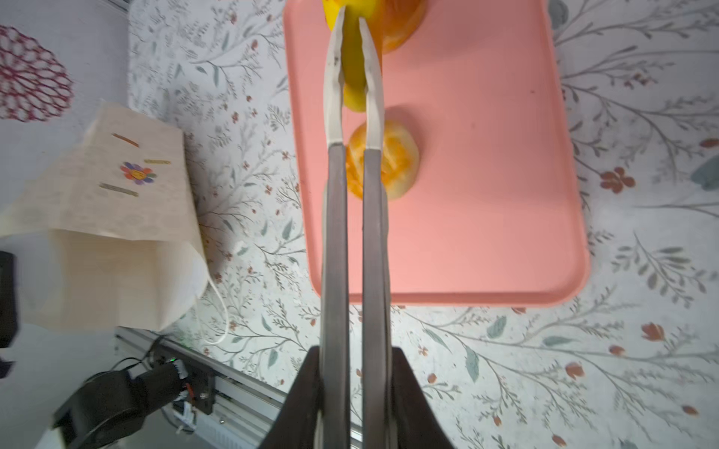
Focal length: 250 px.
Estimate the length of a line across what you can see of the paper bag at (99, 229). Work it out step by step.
True span ≈ 25.8 cm
Edge pixels: (83, 141), (117, 325)
Span in pixels = sqrt((117 - 83)^2 + (325 - 141)^2) = 187 px
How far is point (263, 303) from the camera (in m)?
0.372
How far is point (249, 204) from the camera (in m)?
0.386
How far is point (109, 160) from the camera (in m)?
0.348
